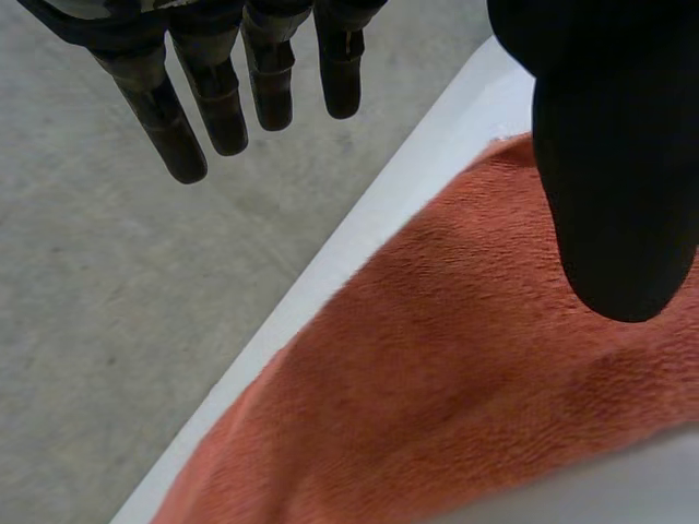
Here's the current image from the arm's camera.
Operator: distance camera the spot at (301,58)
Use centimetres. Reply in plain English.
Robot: The range from the camera to the spot at (301,58) is 62.8 centimetres.
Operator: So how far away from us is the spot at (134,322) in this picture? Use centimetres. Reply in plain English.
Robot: Along the camera's viewing axis, the spot at (134,322) is 44.6 centimetres out.
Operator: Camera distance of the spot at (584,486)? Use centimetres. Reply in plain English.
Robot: From the look of it, the spot at (584,486) is 11.8 centimetres from the camera.
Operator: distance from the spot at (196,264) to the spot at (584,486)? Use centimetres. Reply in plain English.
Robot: Measured in 3D, the distance from the spot at (196,264) to the spot at (584,486) is 44.9 centimetres.
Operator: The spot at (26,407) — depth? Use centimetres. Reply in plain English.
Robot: The z-distance from the camera to the spot at (26,407) is 38.5 centimetres.
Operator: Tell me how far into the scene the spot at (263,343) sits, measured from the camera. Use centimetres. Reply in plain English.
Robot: Looking through the camera, the spot at (263,343) is about 45.0 centimetres away.
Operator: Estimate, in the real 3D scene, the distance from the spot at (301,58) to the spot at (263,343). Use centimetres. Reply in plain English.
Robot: The vector from the spot at (301,58) to the spot at (263,343) has a length of 42.6 centimetres.
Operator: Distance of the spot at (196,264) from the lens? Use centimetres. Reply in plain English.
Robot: The camera is separated from the spot at (196,264) by 49.1 centimetres.
